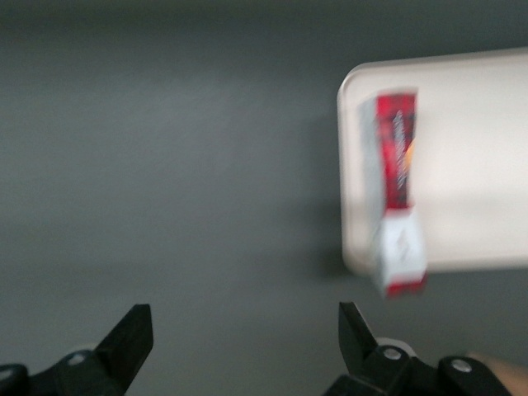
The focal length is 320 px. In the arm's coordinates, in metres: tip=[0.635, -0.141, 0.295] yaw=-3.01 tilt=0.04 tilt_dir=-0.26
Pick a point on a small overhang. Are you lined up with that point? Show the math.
Small overhang: pixel (396, 206)
Spot straight below the gripper: (263, 209)
Error right in the picture ~ 0.137 m
Error up in the picture ~ 0.022 m
Picture right, in the arm's axes = (cos(yaw), sin(yaw)) = (cos(-3.01), sin(-3.01)) = (-0.991, -0.131)
Picture up, in the arm's axes = (-sin(yaw), cos(yaw)) = (0.131, -0.991)
Move = error right * picture right + error up * picture up = 0.137 * (-0.991, -0.131) + 0.022 * (0.131, -0.991) = (-0.133, -0.040) m
Goal = tip + move = (0.635, -0.141) + (-0.133, -0.040) = (0.502, -0.181) m
Distance to move = sqrt((-0.133)**2 + (-0.040)**2) = 0.139 m
Lined up (within 0.02 m)? 0.139 >= 0.02, so no
